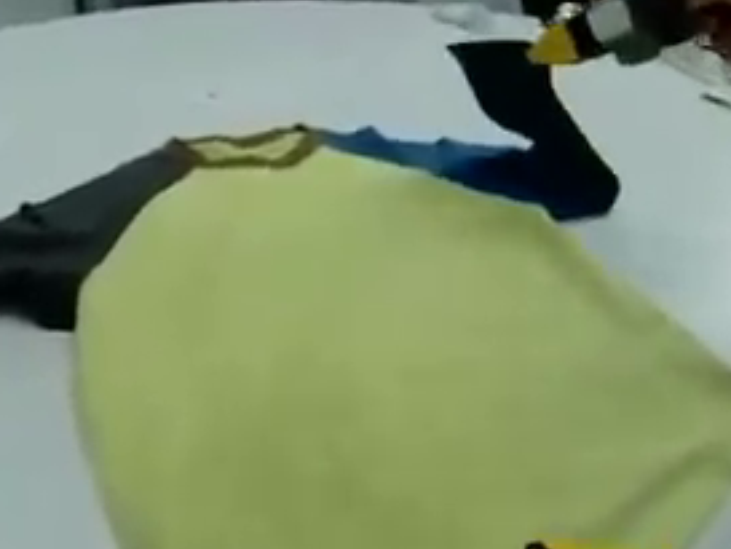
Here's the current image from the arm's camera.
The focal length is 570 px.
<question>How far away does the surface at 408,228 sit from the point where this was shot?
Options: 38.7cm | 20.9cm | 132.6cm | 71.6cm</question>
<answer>38.7cm</answer>
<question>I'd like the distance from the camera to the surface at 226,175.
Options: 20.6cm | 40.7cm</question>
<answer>40.7cm</answer>
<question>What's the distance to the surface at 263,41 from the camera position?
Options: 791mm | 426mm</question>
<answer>791mm</answer>
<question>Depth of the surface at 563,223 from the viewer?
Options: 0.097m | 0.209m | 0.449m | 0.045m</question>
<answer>0.449m</answer>
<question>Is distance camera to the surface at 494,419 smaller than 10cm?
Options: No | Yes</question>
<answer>No</answer>
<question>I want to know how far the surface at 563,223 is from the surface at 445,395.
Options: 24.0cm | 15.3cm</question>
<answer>24.0cm</answer>
